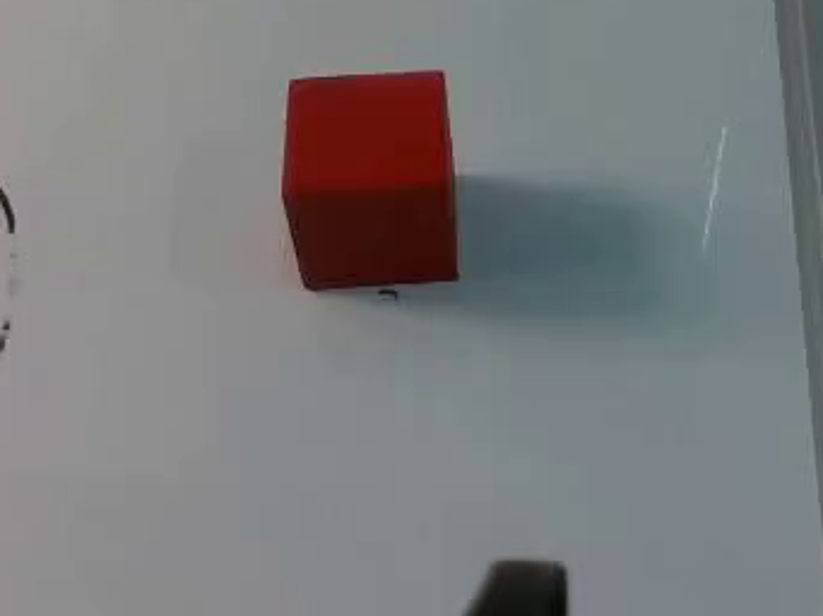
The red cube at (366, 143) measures 5 cm across.
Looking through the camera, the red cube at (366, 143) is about 44 cm away.
